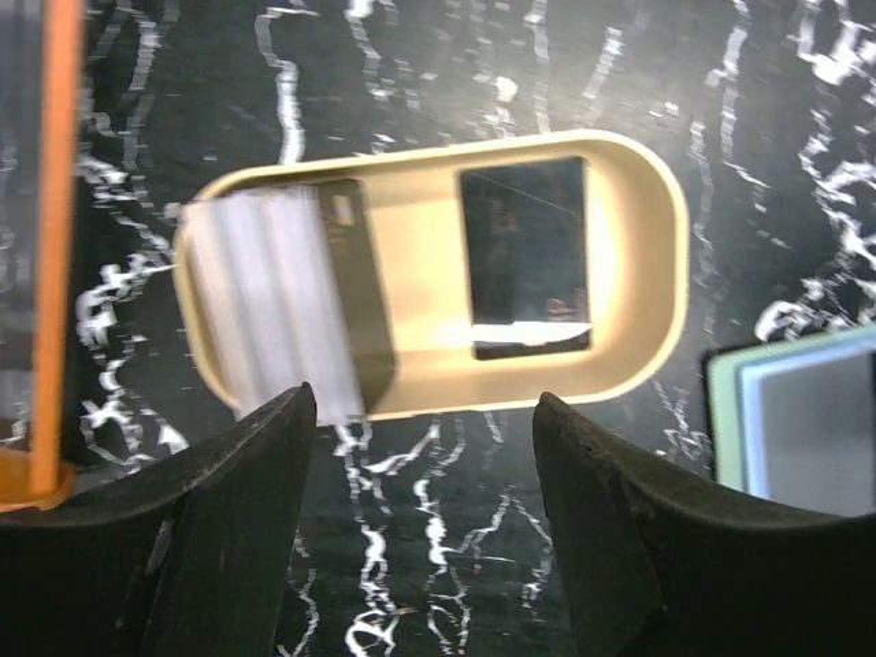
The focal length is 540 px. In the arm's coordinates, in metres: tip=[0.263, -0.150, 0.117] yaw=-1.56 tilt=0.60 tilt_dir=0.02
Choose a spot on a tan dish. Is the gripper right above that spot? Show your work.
Tan dish: at (637, 211)
Spot straight below the gripper: (426, 317)
Offset right in the picture ≈ 0.085 m
Offset up in the picture ≈ 0.048 m
Picture right, in the arm's axes = (cos(yaw), sin(yaw)) = (cos(-1.56), sin(-1.56)) = (0.011, -1.000)
Picture up, in the arm's axes = (-sin(yaw), cos(yaw)) = (1.000, 0.011)
Move = offset right × picture right + offset up × picture up = 0.085 × (0.011, -1.000) + 0.048 × (1.000, 0.011) = (0.049, -0.084) m
Goal = tip + move = (0.263, -0.150) + (0.049, -0.084) = (0.312, -0.234) m
Length of the move = √(0.049² + (-0.084)²) = 0.097 m
Lined up (within 0.02 m)? 0.097 ≥ 0.02, so no
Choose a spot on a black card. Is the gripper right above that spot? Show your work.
Black card: at (522, 208)
Spot straight below the gripper: (426, 317)
Offset right in the picture ≈ 0.041 m
Offset up in the picture ≈ 0.049 m
Picture right, in the arm's axes = (cos(yaw), sin(yaw)) = (cos(-1.56), sin(-1.56)) = (0.011, -1.000)
Picture up, in the arm's axes = (-sin(yaw), cos(yaw)) = (1.000, 0.011)
Move = offset right × picture right + offset up × picture up = 0.041 × (0.011, -1.000) + 0.049 × (1.000, 0.011) = (0.049, -0.040) m
Goal = tip + move = (0.263, -0.150) + (0.049, -0.040) = (0.312, -0.190) m
Length of the move = √(0.049² + (-0.040)²) = 0.063 m
Lined up (within 0.02 m)? 0.063 ≥ 0.02, so no
